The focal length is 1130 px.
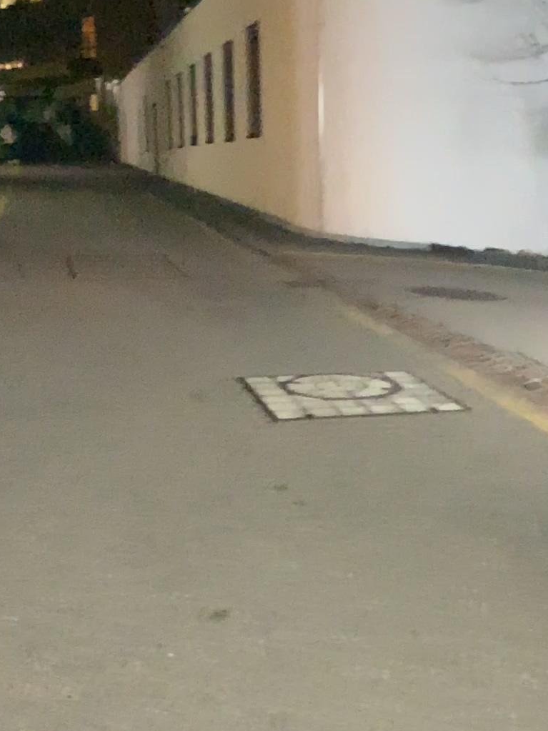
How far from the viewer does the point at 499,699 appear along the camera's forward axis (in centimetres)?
296

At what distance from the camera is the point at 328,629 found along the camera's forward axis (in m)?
3.38

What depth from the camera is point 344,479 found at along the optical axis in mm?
4731

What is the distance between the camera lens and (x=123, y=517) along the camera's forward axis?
4289mm

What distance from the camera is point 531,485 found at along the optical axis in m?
4.70

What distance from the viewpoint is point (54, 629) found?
335cm

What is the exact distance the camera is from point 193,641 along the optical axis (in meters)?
3.30

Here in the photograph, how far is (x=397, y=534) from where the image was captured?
4163 millimetres
